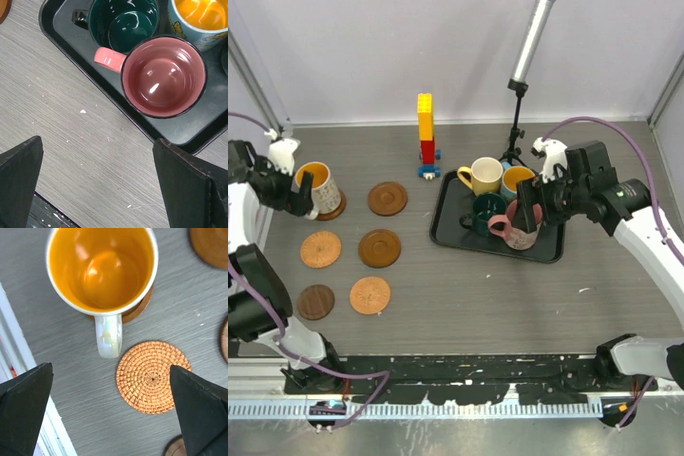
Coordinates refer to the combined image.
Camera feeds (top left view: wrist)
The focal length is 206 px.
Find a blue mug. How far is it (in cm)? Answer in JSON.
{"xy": [212, 19], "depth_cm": 29.1}
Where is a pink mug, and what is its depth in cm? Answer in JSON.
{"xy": [164, 76], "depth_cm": 22.8}
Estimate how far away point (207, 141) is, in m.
0.295
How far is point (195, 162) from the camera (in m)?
0.096
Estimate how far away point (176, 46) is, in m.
0.207
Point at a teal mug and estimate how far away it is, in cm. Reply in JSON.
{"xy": [123, 24], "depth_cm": 32.1}
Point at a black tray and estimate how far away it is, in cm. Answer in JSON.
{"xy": [206, 129], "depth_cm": 31.2}
